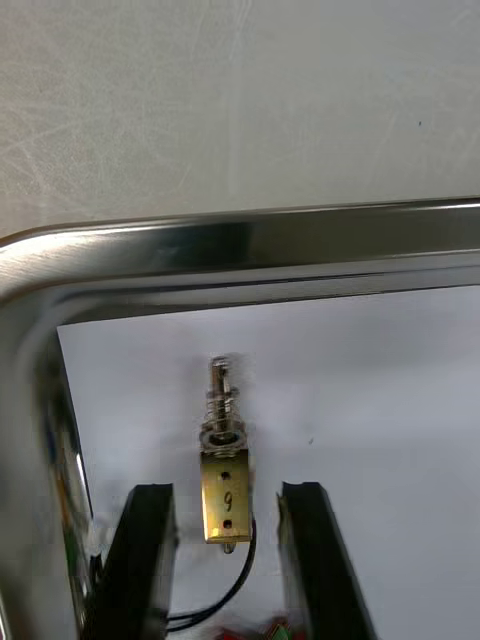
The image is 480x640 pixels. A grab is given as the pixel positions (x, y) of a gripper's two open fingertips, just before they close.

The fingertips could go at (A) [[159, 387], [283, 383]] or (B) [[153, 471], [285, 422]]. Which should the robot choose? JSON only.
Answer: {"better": "B", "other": "slips"}

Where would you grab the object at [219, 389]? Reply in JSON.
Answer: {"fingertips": [[162, 453], [283, 445]]}

